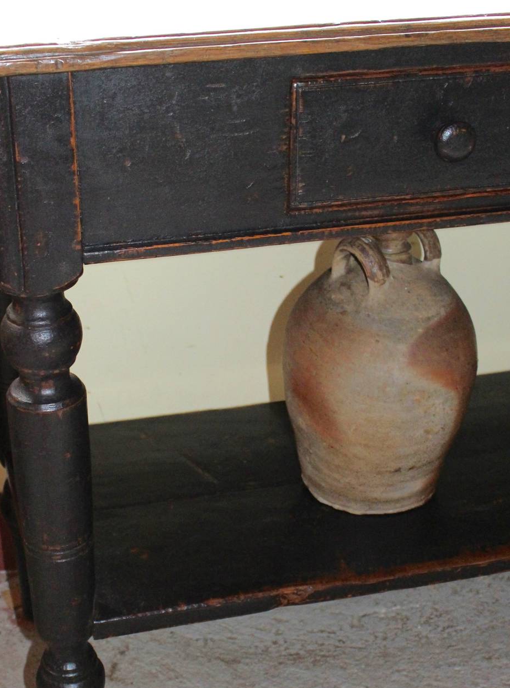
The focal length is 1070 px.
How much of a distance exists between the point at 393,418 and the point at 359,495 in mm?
119

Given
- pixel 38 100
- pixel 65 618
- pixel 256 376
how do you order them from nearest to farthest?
1. pixel 38 100
2. pixel 65 618
3. pixel 256 376

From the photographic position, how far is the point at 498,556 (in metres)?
1.19

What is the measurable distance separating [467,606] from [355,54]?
87 cm

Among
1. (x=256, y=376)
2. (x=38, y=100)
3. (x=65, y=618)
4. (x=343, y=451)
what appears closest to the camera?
(x=38, y=100)

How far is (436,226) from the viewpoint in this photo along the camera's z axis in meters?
0.95

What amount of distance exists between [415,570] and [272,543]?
0.53 feet

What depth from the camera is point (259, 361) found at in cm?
153

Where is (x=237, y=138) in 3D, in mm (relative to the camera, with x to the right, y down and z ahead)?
(-14, -165, 859)

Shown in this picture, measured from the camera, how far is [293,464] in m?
1.37

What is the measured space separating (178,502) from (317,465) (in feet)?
0.57

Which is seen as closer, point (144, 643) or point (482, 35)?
point (482, 35)

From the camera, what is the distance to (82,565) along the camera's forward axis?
39.3 inches

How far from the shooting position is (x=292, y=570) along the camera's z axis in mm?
1157

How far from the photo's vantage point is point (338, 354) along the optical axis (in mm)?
1198

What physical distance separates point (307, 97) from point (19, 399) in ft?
1.16

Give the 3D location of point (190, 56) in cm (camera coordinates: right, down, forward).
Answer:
(-5, -21, 79)

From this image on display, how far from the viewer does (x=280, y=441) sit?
4.65 feet

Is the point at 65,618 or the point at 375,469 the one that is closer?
the point at 65,618

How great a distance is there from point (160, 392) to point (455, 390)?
47cm

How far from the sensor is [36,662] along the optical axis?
1.37m

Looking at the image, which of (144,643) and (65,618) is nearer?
(65,618)

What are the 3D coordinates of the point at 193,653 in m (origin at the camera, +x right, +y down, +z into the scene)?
(-0.08, 0.40, 1.38)
